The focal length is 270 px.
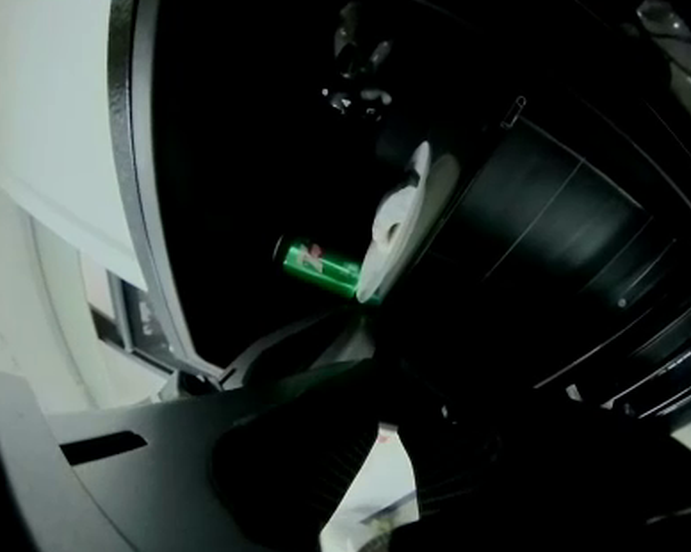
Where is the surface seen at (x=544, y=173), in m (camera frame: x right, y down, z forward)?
(0.279, -0.139, 0.297)

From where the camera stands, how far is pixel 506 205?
342mm

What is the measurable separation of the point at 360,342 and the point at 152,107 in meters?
0.160

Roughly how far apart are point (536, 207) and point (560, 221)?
5.4 centimetres

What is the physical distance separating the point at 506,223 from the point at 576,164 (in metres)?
0.137

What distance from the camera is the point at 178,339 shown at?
0.244m

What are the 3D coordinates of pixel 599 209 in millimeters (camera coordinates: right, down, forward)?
(400, -93, 304)

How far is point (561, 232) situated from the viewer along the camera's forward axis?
0.346 meters

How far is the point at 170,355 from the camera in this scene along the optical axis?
1.373 meters

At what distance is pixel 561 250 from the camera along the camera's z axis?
0.365 m

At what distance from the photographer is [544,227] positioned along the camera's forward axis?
1.141ft

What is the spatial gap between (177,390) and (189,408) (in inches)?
4.06

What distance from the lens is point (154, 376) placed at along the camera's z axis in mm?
1482

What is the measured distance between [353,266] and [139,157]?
24.4cm

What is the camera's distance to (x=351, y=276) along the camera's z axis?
32.4 centimetres

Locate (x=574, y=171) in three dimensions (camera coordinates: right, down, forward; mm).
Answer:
(326, -141, 281)

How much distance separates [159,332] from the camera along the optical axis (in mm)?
1313
